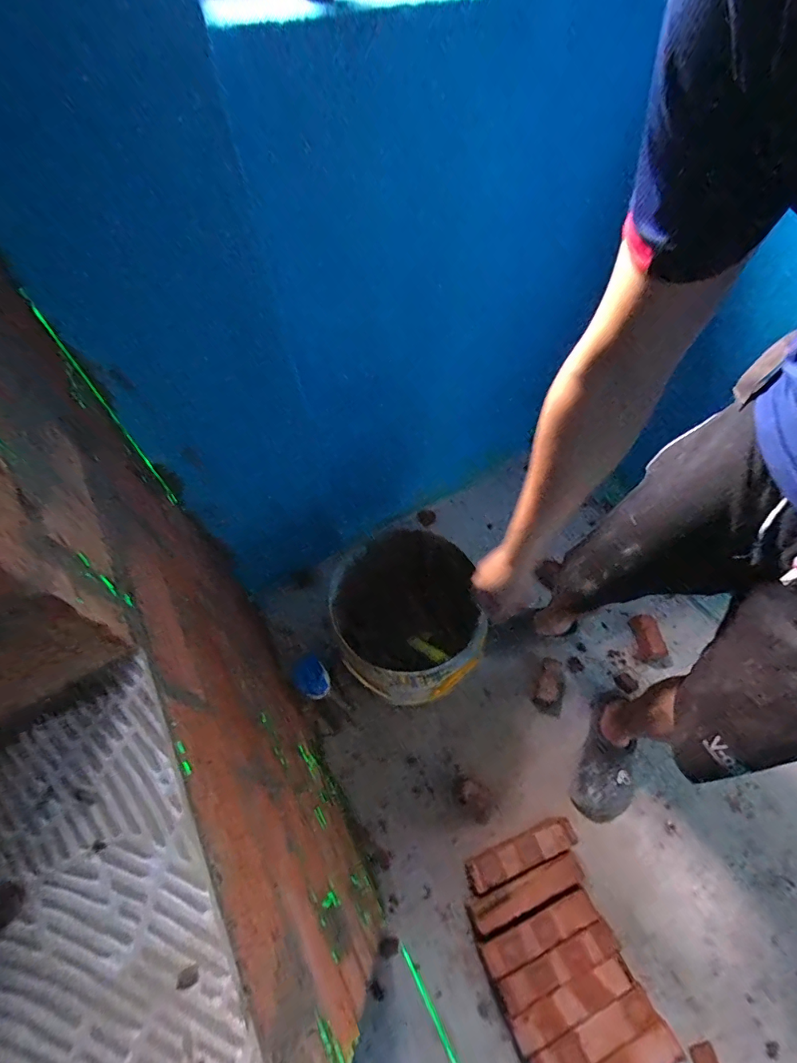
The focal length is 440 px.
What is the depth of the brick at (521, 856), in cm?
90.2
